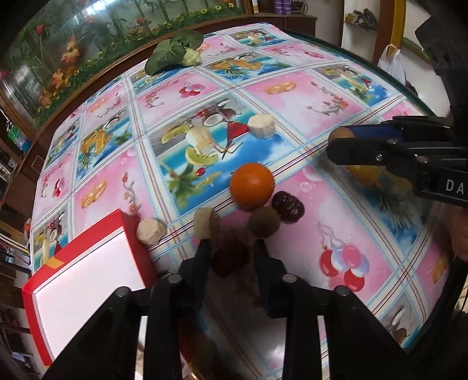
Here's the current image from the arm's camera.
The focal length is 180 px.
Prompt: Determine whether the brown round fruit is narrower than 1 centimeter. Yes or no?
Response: no

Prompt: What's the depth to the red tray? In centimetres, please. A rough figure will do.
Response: The scene depth at the red tray is 13 centimeters.

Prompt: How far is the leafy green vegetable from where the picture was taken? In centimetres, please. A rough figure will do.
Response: The leafy green vegetable sits 26 centimeters from the camera.

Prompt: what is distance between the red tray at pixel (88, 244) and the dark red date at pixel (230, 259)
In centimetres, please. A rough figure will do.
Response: The Euclidean distance from the red tray to the dark red date measures 14 centimeters.

